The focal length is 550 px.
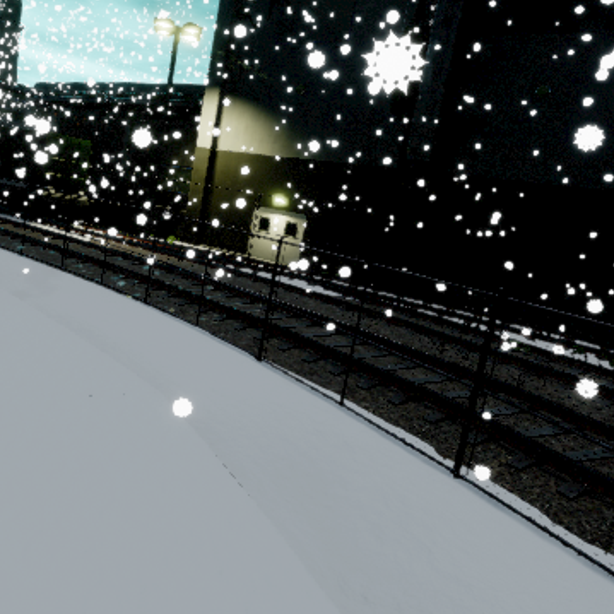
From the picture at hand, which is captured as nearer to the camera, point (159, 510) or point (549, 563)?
point (159, 510)

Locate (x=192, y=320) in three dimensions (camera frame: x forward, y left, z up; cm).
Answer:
(1125, 246, -27)

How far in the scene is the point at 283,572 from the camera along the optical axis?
154 inches

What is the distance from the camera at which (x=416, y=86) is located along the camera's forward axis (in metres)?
22.1

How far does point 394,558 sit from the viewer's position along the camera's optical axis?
4.95 meters

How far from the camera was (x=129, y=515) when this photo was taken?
4046 mm

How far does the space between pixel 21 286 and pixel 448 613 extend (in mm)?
10562

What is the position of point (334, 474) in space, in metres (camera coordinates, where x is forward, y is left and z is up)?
(6.31, -0.24, -1.84)

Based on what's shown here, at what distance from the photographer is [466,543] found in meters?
5.28

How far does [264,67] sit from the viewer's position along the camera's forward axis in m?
26.0

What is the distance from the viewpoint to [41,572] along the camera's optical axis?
3.26m

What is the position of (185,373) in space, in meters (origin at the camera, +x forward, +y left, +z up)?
(8.04, 1.86, -0.98)

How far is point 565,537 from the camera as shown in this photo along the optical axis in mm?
5823

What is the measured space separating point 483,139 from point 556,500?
17.8 meters

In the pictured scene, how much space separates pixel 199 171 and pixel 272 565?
2593cm

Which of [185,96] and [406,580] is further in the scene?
[185,96]

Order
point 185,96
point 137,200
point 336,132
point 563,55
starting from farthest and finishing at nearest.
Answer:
point 185,96 → point 137,200 → point 336,132 → point 563,55

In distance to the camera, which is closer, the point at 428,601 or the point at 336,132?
the point at 428,601

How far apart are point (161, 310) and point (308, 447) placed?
609cm

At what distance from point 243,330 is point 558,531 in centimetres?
649

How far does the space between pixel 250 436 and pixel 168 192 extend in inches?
1084

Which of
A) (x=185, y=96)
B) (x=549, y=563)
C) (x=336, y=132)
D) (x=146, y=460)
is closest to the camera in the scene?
(x=146, y=460)

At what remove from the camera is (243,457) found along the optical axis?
6240mm
